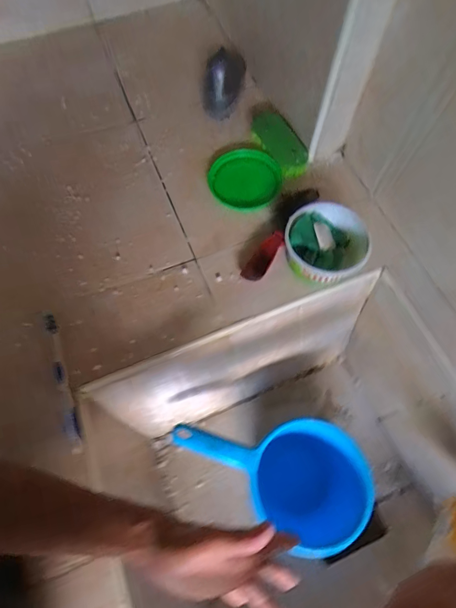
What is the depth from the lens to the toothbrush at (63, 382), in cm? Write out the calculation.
Opposite edges: (50, 313), (78, 453)
True size across the view ~ 17.4 cm
Size in pixels = sqrt((78 - 50)**2 + (453 - 313)**2) = 143 px
Focal length ~ 360 px
Distance from the camera = focal length * true size / size in pixels = 360 * 17.4 / 143 = 43.8 cm
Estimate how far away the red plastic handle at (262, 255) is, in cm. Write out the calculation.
Opposite edges: (282, 232), (246, 280)
True size across the view ~ 8.4 cm
Size in pixels = sqrt((282 - 246)**2 + (280 - 232)**2) = 60 px
Distance from the camera = focal length * true size / size in pixels = 360 * 8.4 / 60 = 50.4 cm
